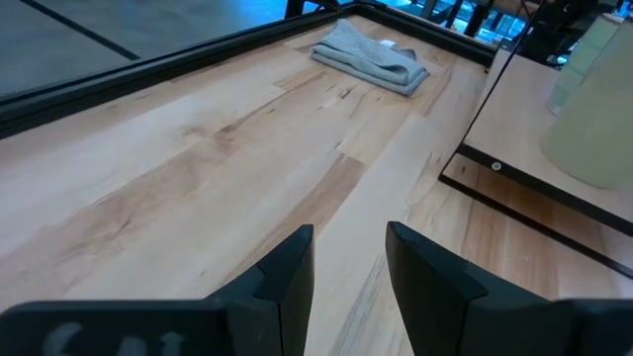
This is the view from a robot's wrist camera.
How far are the surface at <279, 32> and the surface at <201, 31> from each other?
Around 242.4 centimetres.
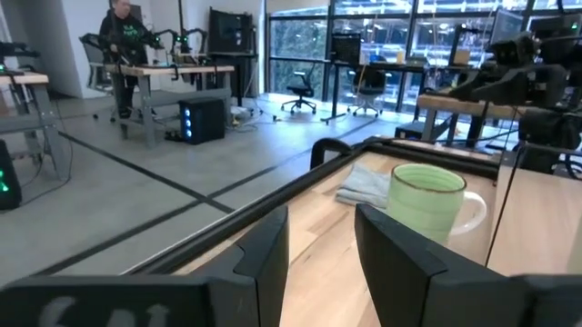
How far are the surface at <200, 34> and the surface at <66, 137> from each other?
Around 219.1 centimetres.
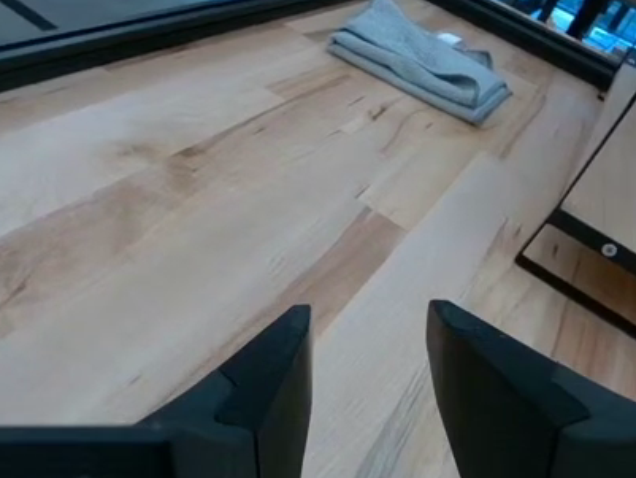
How far are the surface at <367, 386> and the surface at <563, 148> from each other?
Around 35.2 centimetres.
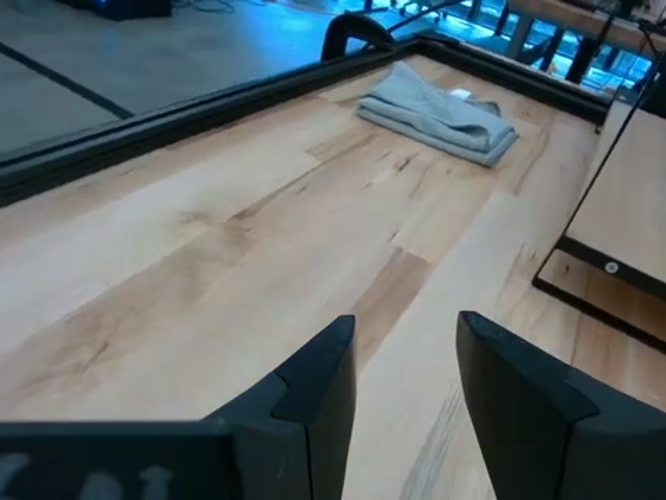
How far are the surface at <228, 313> and the surface at <124, 411> from each other?
Around 6.9 centimetres.
